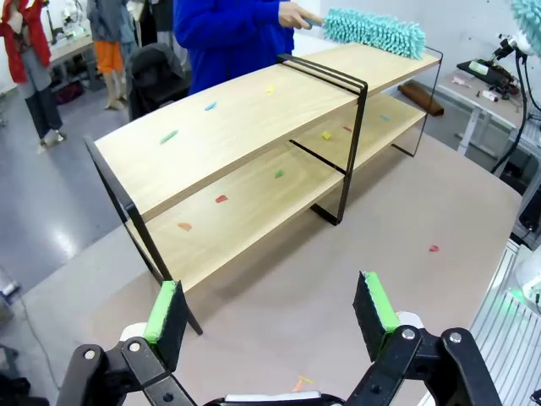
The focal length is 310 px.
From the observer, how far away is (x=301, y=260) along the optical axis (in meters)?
0.67

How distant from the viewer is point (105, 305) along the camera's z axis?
58.1 centimetres

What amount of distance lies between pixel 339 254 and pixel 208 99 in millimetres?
432

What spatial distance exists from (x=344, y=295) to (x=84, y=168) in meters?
2.45

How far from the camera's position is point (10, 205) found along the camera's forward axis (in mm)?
1973

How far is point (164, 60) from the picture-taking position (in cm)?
171.0

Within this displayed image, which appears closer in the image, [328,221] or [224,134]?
[224,134]

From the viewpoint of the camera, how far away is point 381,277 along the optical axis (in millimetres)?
630

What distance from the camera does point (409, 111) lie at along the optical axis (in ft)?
2.61

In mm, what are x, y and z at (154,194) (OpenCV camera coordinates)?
(-131, -15, 330)

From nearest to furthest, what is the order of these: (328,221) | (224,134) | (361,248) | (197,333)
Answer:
(224,134) → (197,333) → (361,248) → (328,221)

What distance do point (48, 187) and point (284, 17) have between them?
2403mm

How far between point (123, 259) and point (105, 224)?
0.36 metres

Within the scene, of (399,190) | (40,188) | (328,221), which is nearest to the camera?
(328,221)

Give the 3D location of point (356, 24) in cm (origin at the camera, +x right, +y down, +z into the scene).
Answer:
(22.1, -47.1, 67.0)

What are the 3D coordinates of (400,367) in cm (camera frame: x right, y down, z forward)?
(3.9, 4.8, 7.7)

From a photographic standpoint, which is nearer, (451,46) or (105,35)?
(105,35)

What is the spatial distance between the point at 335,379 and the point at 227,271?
0.32m

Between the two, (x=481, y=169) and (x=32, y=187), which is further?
(x=32, y=187)

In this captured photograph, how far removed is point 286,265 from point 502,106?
1.72 metres

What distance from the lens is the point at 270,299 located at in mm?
606

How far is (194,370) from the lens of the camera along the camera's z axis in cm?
50.5

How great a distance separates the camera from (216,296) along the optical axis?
0.61 meters
